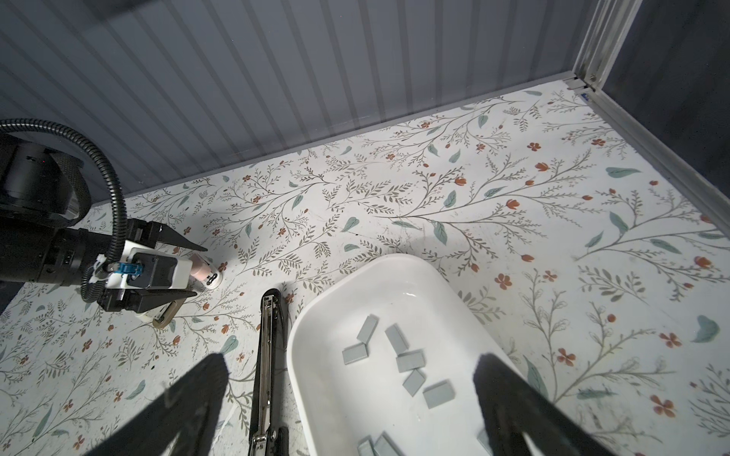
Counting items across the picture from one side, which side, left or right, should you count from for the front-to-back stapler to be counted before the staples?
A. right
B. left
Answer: B. left
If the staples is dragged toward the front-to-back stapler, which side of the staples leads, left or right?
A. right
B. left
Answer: B. left
